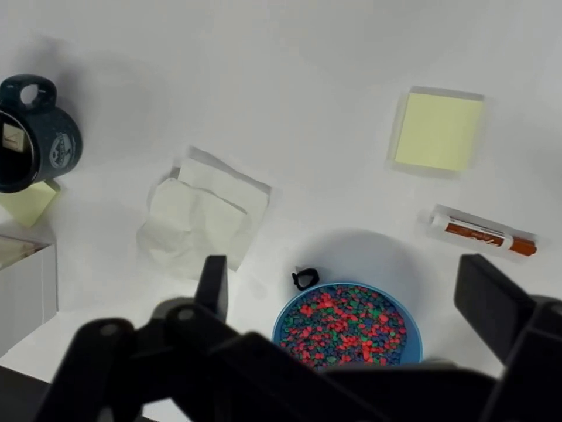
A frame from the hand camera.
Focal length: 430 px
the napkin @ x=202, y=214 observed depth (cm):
56.4
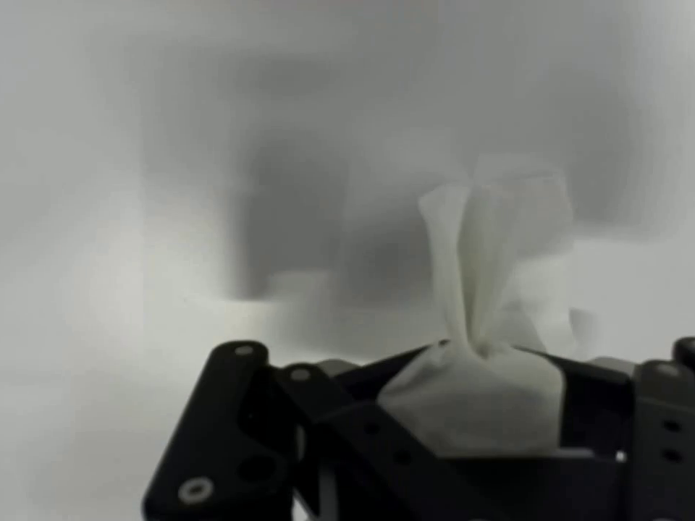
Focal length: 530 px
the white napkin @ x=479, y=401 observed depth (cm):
11.2
